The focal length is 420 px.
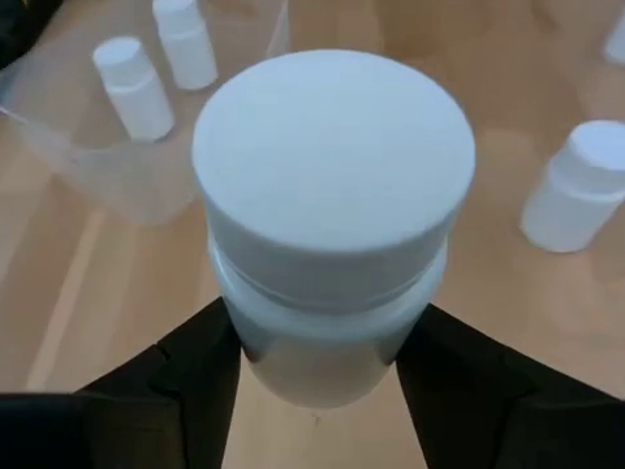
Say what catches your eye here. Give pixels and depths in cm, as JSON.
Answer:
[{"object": "basket", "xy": [97, 156], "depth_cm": 22.6}, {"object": "pill bottle", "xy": [332, 222], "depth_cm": 5.1}]

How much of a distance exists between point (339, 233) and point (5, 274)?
316 millimetres

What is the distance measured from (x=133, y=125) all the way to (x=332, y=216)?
1.063ft

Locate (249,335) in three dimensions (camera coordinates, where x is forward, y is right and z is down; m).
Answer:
(0.077, -0.012, 0.019)

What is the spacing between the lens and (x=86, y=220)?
30.0cm

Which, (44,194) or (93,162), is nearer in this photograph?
(93,162)

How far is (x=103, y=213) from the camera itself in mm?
304

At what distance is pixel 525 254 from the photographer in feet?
0.860

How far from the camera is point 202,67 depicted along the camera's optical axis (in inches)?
14.16

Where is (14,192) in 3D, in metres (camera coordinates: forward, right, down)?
(0.324, -0.243, -0.034)

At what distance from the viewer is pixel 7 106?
0.880 feet

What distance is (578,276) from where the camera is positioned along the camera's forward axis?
25.1 cm

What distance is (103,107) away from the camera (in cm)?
35.0

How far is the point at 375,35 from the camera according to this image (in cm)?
41.1

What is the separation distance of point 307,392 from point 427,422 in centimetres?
2.5

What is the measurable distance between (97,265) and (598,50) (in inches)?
17.17

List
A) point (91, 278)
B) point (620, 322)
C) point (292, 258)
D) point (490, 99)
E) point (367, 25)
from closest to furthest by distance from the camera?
1. point (292, 258)
2. point (620, 322)
3. point (91, 278)
4. point (490, 99)
5. point (367, 25)

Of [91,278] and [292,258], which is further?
[91,278]
